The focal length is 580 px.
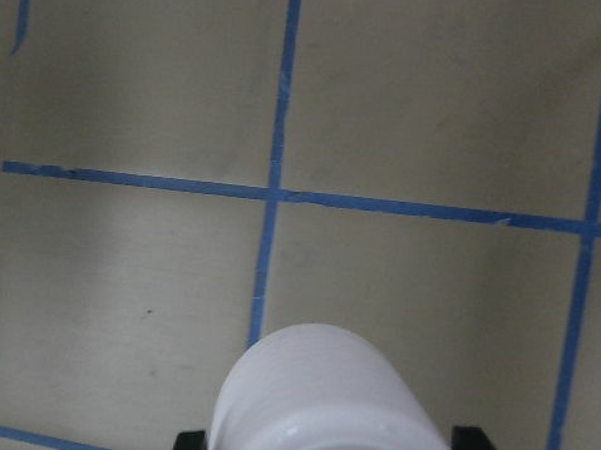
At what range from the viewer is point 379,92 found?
1.487 ft

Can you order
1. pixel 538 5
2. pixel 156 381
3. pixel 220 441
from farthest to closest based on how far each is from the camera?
pixel 156 381
pixel 538 5
pixel 220 441

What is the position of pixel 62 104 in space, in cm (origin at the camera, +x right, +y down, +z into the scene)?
(-20.7, -10.5, 50.4)

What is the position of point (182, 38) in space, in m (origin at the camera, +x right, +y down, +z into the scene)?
(-0.098, -0.155, 0.483)

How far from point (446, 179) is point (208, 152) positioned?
191mm

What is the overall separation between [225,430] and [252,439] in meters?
0.02

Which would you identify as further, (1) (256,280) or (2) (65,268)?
(2) (65,268)

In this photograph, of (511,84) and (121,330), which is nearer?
(511,84)

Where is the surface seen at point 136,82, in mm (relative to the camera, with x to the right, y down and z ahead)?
(-139, -121, 491)

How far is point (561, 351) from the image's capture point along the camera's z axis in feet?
1.41

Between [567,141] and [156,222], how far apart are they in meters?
0.33

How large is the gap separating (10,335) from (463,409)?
15.49 inches

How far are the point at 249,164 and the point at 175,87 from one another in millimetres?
92

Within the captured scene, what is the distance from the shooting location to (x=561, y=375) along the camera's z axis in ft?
1.41

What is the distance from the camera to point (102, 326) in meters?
0.50

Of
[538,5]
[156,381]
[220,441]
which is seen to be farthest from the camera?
[156,381]

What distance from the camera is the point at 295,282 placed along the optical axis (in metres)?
0.47

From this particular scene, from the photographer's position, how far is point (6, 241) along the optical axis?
0.51m

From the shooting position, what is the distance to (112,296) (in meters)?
0.49

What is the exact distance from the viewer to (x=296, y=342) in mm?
171

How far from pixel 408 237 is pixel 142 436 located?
0.923ft

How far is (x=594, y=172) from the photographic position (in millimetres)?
425
